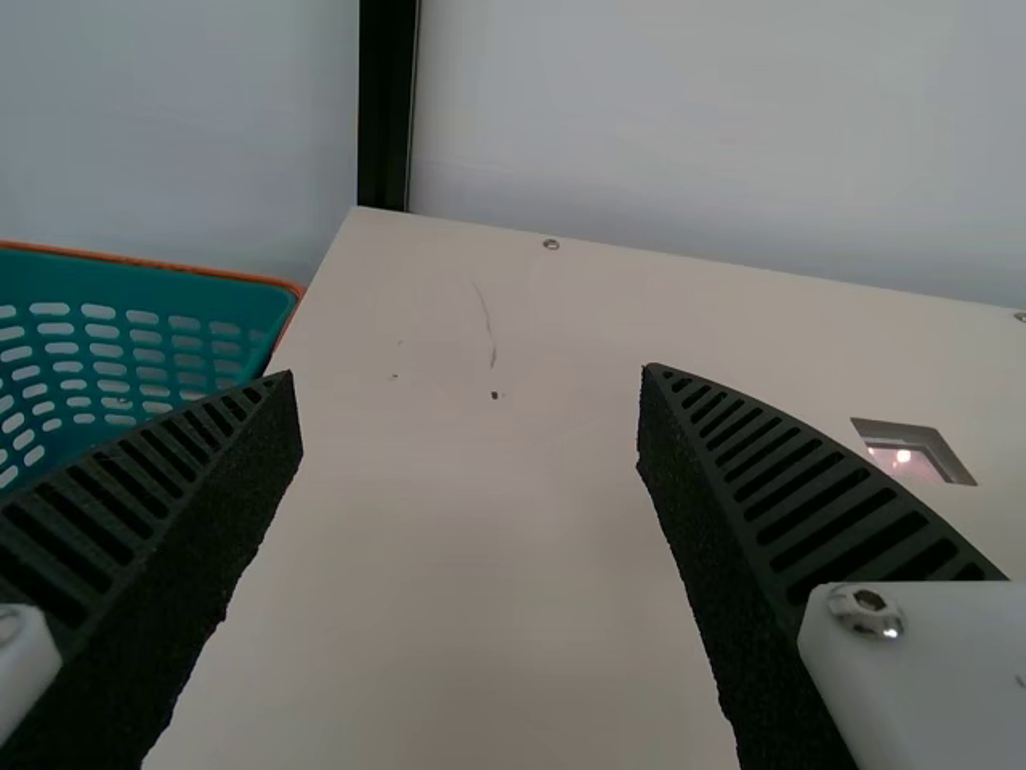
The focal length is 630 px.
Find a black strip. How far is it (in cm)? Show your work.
Position in the image: (393, 47)
Edges: (359, 103), (412, 106)
Size in pixels = sqrt((412 - 359)^2 + (106 - 103)^2) = 53 px
Real size: about 4.1 cm
Distance from the camera = focal length * real size / size in pixels = 630 * 4.1 / 53 = 48.7 cm
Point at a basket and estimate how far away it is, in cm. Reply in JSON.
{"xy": [113, 340], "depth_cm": 52.2}
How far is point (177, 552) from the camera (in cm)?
8.8
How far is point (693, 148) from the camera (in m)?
0.53
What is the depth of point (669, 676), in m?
0.25
